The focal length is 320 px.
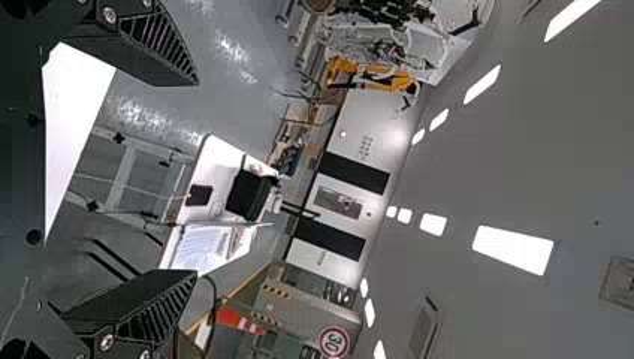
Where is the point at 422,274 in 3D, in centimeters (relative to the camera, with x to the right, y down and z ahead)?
(151.8, 140.3, 468.4)

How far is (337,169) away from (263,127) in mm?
5543

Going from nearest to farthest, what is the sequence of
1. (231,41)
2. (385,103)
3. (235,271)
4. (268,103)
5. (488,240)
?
(231,41) < (488,240) < (268,103) < (235,271) < (385,103)

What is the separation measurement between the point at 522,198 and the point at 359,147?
6.429m

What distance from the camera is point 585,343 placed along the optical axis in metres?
1.765

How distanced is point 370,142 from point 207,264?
8077mm

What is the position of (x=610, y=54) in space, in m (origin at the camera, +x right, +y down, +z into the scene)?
(2.203, -0.929, 2.417)

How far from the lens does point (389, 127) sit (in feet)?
29.938

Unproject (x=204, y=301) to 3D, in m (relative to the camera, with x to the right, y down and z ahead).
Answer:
(-1.466, 1.596, 4.161)

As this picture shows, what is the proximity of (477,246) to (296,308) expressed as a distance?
523.4cm

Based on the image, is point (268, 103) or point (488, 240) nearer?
point (488, 240)

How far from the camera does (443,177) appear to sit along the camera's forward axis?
209.43 inches

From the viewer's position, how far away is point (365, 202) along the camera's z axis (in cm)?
923.4

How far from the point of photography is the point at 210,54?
2.256 meters

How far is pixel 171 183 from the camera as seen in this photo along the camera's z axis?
2259 mm

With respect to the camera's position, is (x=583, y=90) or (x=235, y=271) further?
(x=235, y=271)

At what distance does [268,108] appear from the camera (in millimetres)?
3779

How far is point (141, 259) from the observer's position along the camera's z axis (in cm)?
223.4

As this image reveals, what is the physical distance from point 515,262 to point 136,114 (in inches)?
115.73

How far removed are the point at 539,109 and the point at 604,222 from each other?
1591 mm

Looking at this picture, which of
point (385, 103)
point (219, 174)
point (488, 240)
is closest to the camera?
point (219, 174)

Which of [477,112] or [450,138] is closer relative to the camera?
[477,112]

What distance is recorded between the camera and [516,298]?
8.098 feet
